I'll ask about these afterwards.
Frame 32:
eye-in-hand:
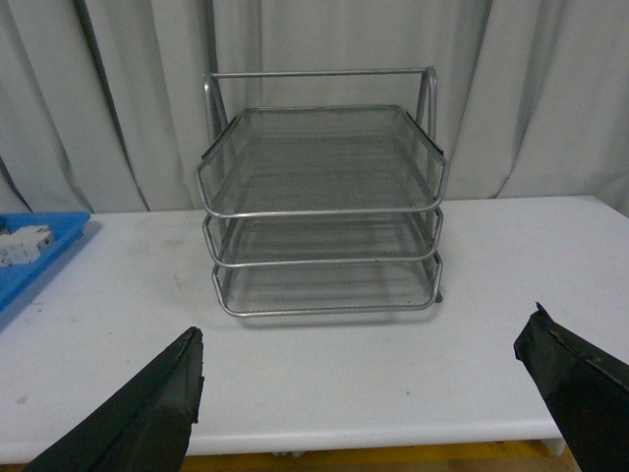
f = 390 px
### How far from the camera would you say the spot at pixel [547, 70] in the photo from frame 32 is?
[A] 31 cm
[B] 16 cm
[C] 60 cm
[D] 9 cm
C

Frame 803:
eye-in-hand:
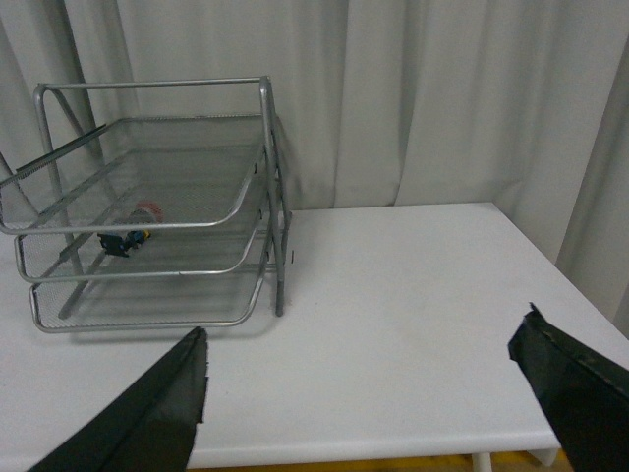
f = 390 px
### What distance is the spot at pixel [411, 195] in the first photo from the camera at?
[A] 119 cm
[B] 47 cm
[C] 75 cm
B

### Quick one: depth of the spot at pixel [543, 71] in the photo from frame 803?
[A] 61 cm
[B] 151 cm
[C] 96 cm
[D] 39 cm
A

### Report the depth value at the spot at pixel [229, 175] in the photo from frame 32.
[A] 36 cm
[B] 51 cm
B

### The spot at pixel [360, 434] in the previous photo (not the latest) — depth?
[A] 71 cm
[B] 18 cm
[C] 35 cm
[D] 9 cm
C

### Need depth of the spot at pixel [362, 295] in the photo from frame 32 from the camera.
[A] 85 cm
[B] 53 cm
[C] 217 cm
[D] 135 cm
B

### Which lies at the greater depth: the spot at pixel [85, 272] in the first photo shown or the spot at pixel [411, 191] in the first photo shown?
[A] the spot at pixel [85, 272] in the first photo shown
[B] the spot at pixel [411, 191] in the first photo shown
A

